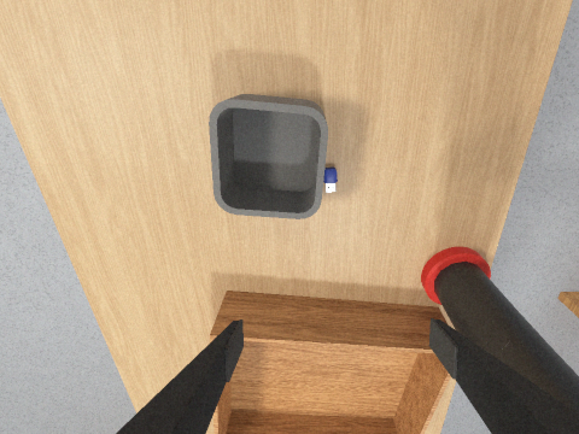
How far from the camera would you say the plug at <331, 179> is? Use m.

Looks like 0.347 metres.

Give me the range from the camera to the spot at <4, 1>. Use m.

Somewhere near 0.307 metres.

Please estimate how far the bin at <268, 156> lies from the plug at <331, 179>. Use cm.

Approximately 7.6 centimetres.

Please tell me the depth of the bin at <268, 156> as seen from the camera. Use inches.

It's roughly 13.7 inches from the lens.

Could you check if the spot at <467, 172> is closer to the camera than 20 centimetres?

No

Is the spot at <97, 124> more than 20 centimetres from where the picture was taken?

Yes

